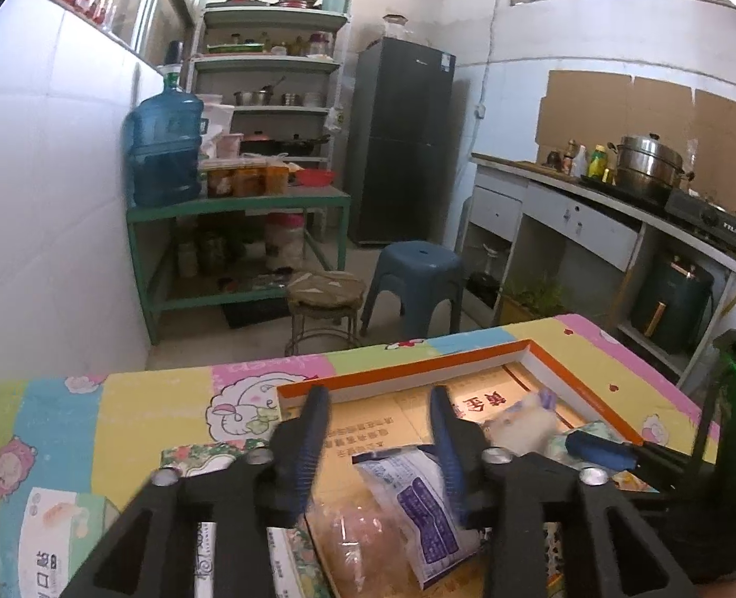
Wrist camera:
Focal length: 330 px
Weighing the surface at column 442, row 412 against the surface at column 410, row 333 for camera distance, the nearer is the surface at column 442, row 412.
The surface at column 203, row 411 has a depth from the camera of 0.256 m.
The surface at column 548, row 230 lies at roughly 1.189 m from the camera.
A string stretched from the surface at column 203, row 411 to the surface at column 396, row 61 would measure 2.177 m.
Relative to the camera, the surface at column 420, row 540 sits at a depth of 0.150 m.
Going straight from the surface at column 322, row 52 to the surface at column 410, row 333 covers 2.110 m.
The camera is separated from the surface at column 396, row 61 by 1.674 m.
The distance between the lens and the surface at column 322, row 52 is 1.860 m.
